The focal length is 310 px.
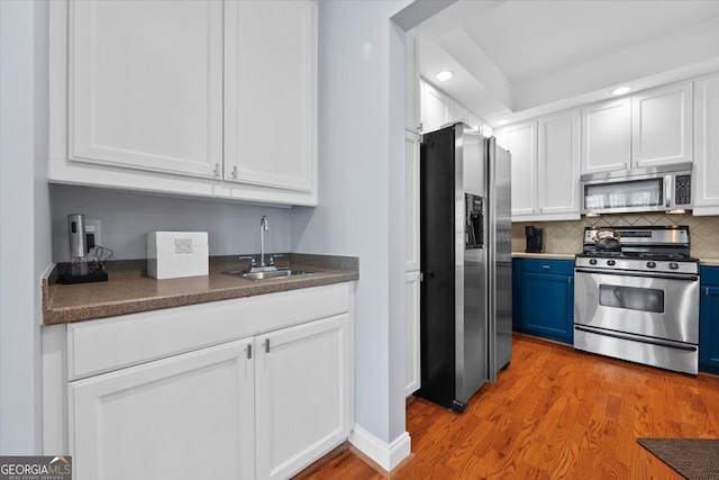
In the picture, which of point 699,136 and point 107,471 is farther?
point 699,136

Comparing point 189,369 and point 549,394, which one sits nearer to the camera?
point 189,369

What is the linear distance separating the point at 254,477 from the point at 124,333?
775 mm

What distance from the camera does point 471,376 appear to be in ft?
6.72

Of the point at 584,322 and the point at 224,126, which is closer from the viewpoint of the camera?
the point at 224,126

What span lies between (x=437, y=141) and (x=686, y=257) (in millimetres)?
2509

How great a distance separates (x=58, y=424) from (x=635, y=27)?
434 centimetres

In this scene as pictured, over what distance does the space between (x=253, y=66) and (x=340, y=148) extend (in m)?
0.58

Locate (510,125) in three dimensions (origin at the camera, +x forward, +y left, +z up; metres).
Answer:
(3.79, -1.86, 1.41)

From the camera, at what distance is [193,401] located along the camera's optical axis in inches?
41.6

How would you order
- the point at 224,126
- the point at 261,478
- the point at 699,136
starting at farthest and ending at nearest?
the point at 699,136 > the point at 224,126 > the point at 261,478

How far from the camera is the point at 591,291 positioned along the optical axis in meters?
2.94

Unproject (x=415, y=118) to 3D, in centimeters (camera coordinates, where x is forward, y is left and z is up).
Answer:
(184, -33, 72)

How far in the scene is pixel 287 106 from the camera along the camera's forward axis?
5.47 feet

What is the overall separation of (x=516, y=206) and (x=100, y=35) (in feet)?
12.7

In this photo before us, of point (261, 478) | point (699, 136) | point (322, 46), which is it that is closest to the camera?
point (261, 478)

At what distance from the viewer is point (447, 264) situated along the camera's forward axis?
6.45 feet

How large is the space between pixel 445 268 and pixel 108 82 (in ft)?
6.13

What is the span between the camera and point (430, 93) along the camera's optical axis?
274 cm

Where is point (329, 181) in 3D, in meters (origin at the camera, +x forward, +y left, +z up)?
(1.77, 0.17, 0.34)

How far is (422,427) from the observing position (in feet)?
5.92

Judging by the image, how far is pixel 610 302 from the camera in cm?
286

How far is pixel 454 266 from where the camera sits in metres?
1.94
